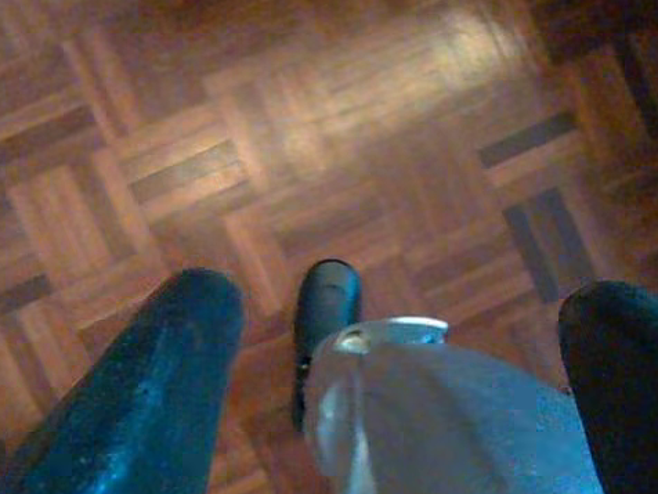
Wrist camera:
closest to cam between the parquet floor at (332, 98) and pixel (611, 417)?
Pixel (611, 417)
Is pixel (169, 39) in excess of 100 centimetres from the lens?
No
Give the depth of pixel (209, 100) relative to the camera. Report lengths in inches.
25.2 inches
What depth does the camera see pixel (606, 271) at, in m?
0.640 metres
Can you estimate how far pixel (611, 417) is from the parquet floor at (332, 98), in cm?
59.1 centimetres
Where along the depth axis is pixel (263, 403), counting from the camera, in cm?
63.9 centimetres
